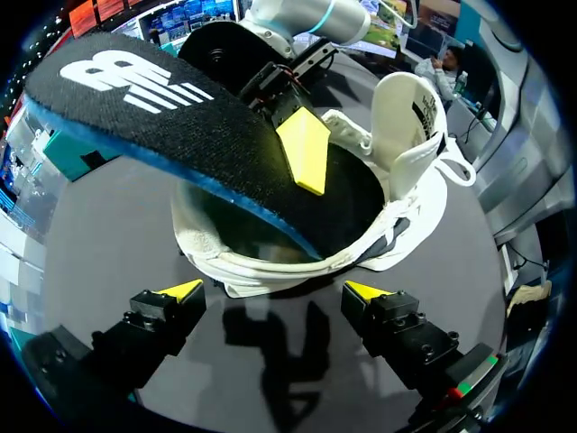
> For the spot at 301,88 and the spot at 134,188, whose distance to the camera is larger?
The spot at 134,188
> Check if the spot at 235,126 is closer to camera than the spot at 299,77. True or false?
True
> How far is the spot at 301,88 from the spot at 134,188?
~0.278 m
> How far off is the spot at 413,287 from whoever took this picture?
~0.169 m
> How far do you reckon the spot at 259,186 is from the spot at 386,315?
~0.070 m
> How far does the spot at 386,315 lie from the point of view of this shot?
~0.060 m
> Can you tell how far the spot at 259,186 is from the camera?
~0.066 m
